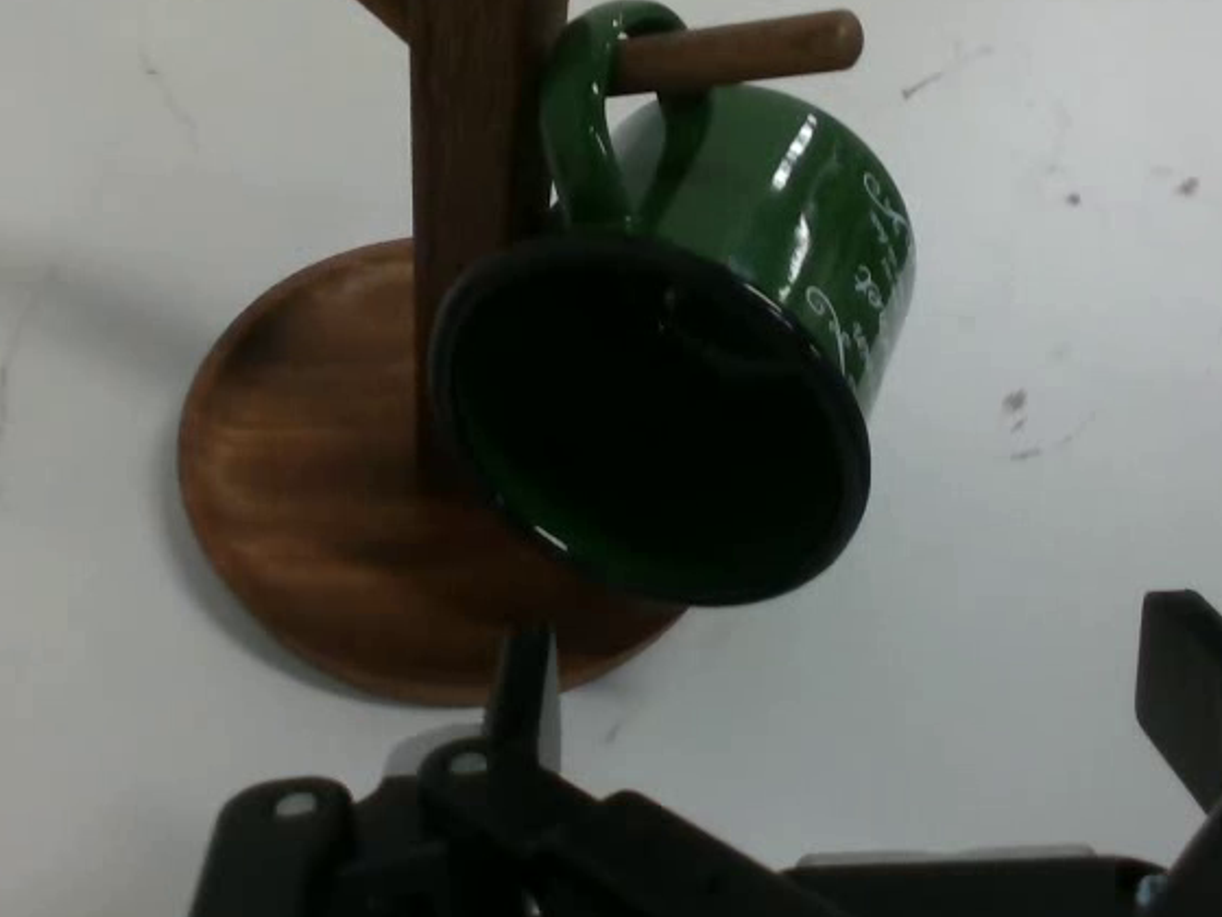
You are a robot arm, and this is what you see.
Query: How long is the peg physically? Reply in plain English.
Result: I'd say 1.7 inches.
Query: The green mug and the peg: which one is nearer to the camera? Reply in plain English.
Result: Looks like the peg.
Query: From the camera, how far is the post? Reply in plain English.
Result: 9.3 inches.
